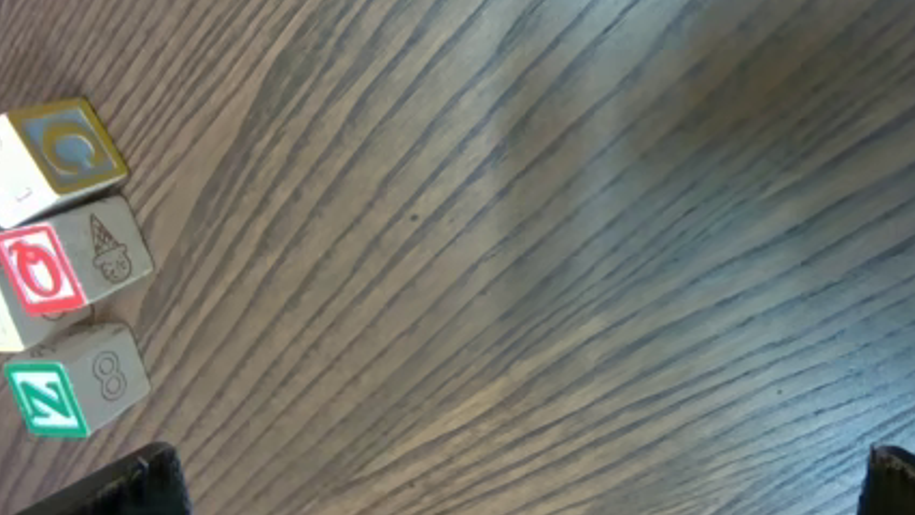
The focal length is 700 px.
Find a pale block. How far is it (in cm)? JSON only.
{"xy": [78, 378], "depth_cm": 24.9}
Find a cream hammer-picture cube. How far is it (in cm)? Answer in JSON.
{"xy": [39, 158], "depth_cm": 21.3}
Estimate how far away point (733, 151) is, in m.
0.180
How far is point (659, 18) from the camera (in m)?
0.174
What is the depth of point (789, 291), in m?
0.188
